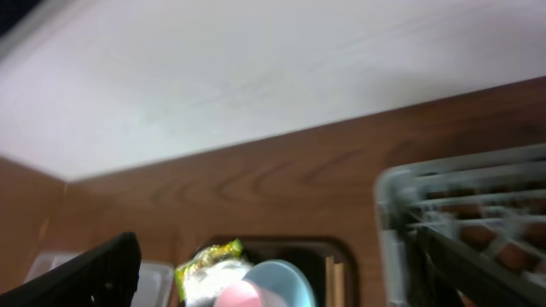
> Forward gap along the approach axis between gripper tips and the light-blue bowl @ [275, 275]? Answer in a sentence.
The axial distance from the jaws to the light-blue bowl @ [275, 275] is 20.5 cm.
